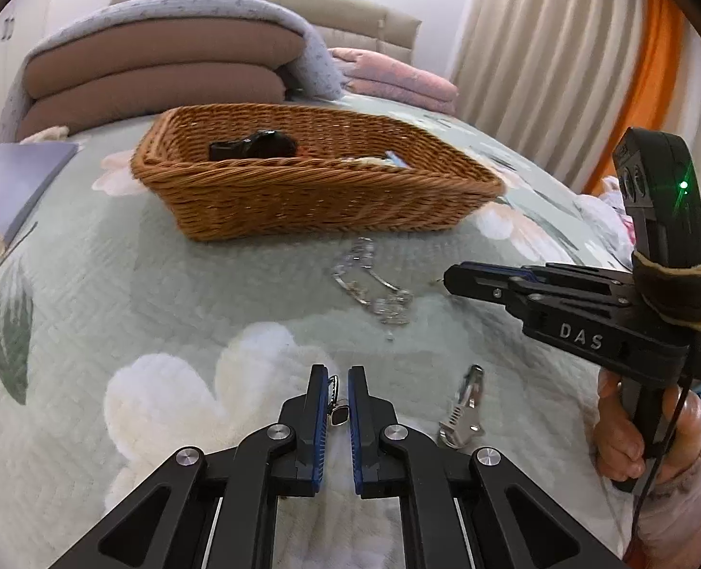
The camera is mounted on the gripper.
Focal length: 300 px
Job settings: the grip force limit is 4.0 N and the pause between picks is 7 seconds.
Tell me if the small dark-stoned earring seen at <338, 413> is beyond 11 in from the camera. Nope
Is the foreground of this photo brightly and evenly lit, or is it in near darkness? Brightly and evenly lit
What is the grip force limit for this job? The grip force limit is 4.0 N.
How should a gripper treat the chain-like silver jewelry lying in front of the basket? Lift it gently, avoiding tangles or pulling
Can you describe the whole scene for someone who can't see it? A wicker basket sits on a pale green floral bed cover, with small silver accessories lying in front of it. Black gripper jaws reach in from the bottom, and a hand on the right holds another black gripper device. Folded bedding is stacked behind the basket, and beige and orange curtains hang at the back right.
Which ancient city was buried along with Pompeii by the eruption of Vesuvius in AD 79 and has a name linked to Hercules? The city was Herculaneum.
